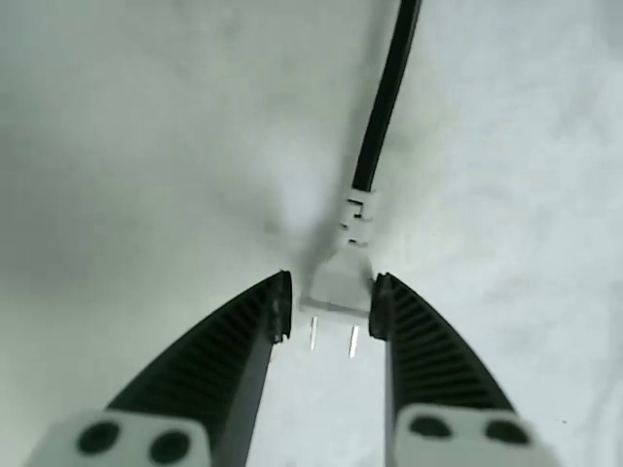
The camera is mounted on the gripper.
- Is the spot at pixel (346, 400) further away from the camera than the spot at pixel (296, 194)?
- Yep
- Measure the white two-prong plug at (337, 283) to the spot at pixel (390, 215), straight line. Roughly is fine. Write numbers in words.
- Three centimetres
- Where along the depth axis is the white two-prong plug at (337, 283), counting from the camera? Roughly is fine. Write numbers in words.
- Fourteen centimetres
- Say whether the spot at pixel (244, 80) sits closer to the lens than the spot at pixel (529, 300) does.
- Yep
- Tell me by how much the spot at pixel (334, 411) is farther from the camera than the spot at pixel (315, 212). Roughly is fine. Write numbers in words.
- Three centimetres
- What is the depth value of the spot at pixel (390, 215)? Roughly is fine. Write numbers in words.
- Thirteen centimetres
